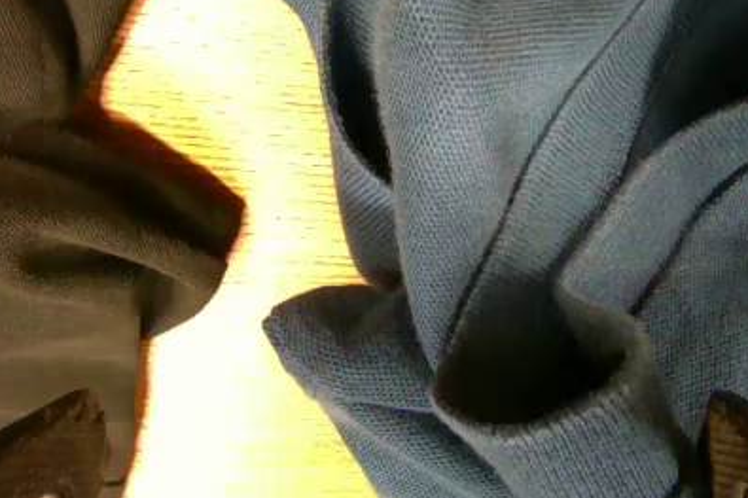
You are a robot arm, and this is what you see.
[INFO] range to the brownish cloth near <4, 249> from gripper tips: 103 mm
